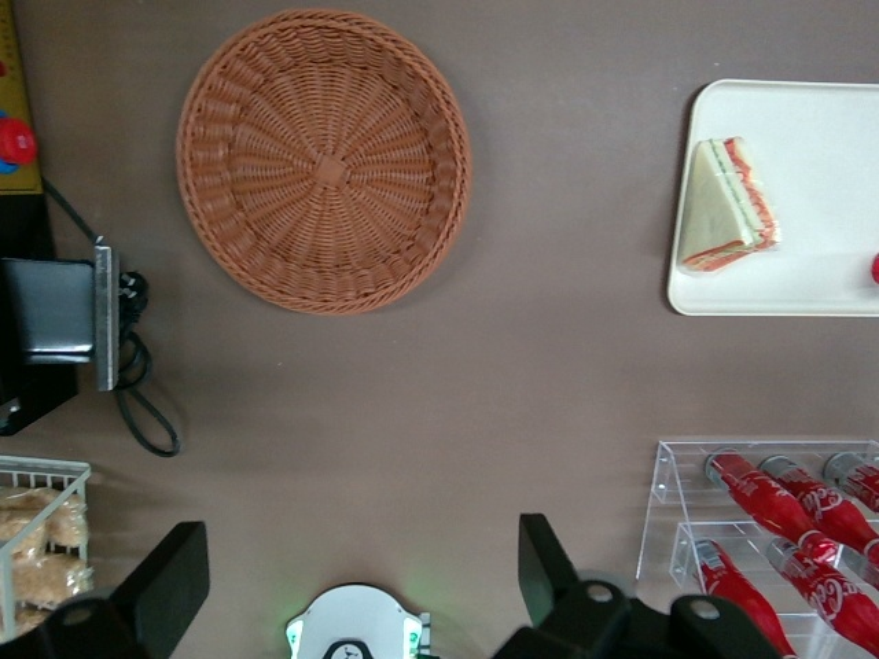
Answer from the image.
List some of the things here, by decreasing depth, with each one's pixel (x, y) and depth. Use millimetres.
clear plastic bin: [684, 507]; 718 mm
white plastic basket: [69, 478]; 657 mm
plastic-wrapped bread: [67, 526]; 646 mm
plastic-wrapped bread: [47, 581]; 644 mm
red bottle: [721, 578]; 625 mm
white rectangular tray: [813, 146]; 611 mm
red bottle: [771, 505]; 609 mm
red bottle: [830, 512]; 589 mm
round wicker basket: [323, 158]; 575 mm
sandwich: [727, 217]; 550 mm
red bottle: [838, 602]; 510 mm

